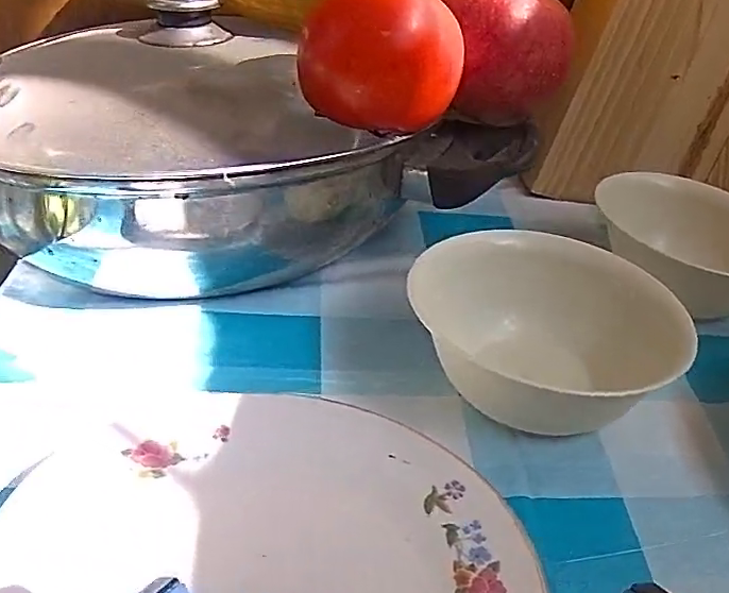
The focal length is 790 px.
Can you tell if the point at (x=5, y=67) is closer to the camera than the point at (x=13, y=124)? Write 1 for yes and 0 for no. 0
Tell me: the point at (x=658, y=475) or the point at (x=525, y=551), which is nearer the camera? the point at (x=525, y=551)
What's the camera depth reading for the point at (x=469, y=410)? approximately 12.5 inches
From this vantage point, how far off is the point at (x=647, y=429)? approximately 12.4 inches
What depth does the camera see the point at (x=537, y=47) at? approximately 13.7 inches
